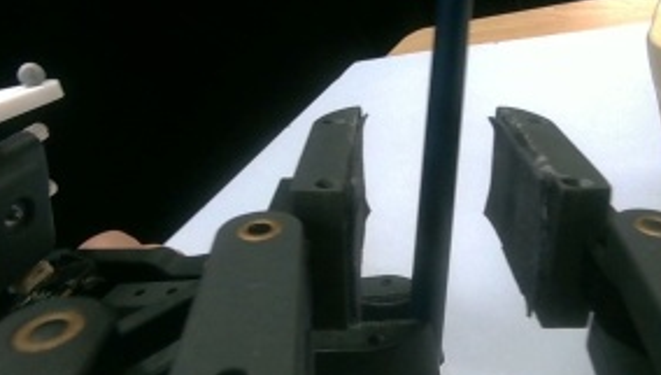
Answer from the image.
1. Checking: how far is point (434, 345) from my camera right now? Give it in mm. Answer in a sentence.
Relative to the camera, point (434, 345) sits at a depth of 107 mm.
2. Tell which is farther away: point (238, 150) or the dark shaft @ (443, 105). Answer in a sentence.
Of point (238, 150) and the dark shaft @ (443, 105), the camera is farther from point (238, 150).
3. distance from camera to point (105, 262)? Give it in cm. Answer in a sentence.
The depth of point (105, 262) is 16.0 cm.
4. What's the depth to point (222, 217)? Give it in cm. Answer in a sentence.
Point (222, 217) is at a depth of 46.6 cm.
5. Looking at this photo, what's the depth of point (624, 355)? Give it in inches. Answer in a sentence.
The z-distance from the camera to point (624, 355) is 2.8 in.
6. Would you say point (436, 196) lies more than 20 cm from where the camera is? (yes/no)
no
